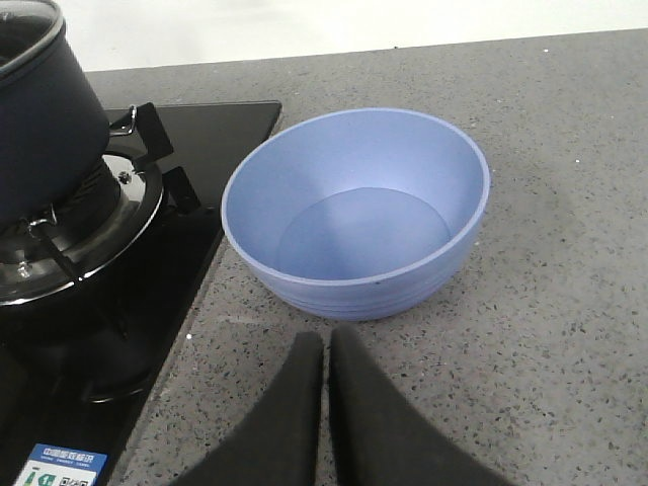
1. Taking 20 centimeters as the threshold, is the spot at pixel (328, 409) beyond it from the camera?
no
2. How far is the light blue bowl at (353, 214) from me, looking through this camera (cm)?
34.5
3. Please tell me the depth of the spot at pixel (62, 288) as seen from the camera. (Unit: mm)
345
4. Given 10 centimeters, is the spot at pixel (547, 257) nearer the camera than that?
no
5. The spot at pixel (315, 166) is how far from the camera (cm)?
34.3
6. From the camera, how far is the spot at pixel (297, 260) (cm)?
32.4
